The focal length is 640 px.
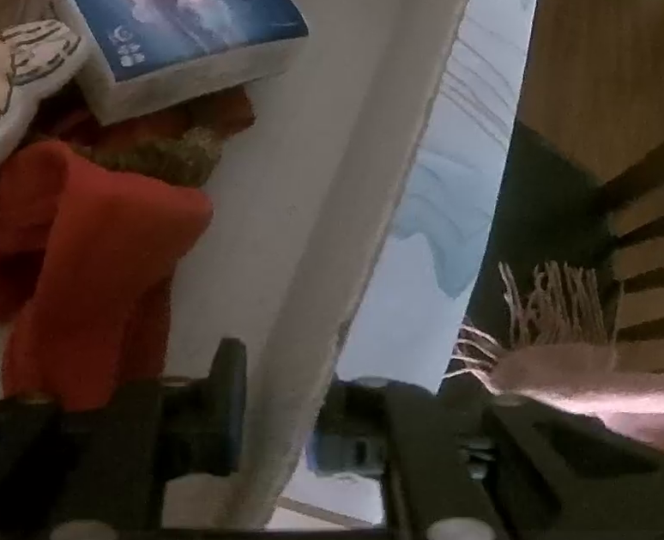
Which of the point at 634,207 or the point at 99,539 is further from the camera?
the point at 634,207

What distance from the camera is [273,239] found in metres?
0.23

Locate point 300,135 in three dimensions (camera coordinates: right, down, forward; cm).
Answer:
(-1.2, -5.1, 23.9)

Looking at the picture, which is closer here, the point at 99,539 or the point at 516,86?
the point at 99,539

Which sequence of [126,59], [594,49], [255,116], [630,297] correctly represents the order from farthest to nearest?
[594,49]
[630,297]
[255,116]
[126,59]

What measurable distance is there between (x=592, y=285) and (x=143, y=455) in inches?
23.76

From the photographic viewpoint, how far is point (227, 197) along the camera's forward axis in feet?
0.74

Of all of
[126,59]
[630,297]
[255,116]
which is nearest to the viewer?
[126,59]

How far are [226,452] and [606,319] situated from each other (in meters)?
0.59

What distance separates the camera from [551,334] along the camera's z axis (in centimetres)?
57.4

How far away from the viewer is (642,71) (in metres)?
1.28

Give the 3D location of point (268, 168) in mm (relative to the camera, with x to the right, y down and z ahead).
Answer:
(-23, -37, 233)

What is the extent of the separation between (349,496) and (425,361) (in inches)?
2.24

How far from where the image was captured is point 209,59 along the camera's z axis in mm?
180

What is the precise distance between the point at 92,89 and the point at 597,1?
1459 millimetres

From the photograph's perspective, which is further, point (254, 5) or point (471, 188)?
point (471, 188)

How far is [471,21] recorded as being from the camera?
10.93 inches

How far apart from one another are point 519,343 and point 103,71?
48.8cm

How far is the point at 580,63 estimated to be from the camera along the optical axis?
124.3 centimetres

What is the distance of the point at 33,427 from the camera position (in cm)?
7.4

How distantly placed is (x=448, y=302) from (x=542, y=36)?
46.83 inches

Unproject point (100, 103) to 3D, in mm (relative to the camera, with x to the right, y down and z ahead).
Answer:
(-65, -46, 167)

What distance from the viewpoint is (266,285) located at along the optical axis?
0.724ft
